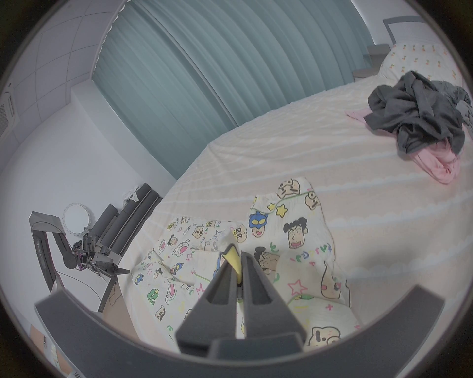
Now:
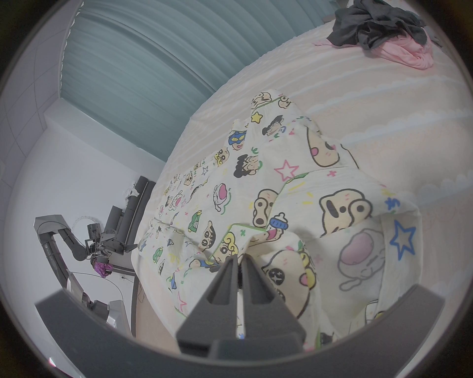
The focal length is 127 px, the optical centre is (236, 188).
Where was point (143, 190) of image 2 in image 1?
[143, 197]
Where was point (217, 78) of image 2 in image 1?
[242, 113]
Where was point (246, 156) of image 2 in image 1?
[263, 250]
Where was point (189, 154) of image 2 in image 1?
[201, 196]
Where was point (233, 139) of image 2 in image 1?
[253, 222]
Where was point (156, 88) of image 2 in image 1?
[182, 106]
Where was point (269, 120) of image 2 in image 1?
[292, 217]
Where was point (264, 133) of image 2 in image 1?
[285, 231]
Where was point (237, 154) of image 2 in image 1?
[255, 243]
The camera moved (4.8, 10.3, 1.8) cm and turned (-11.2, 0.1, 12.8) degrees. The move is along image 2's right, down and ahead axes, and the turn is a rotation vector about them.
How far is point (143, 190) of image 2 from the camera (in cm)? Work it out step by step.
In image 1: (143, 197)
Lens distortion: too large to triangulate
Estimated depth ≈ 181.1 cm
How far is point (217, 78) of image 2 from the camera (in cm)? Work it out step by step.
In image 1: (242, 113)
Lens distortion: too large to triangulate
Estimated depth ≈ 103.1 cm
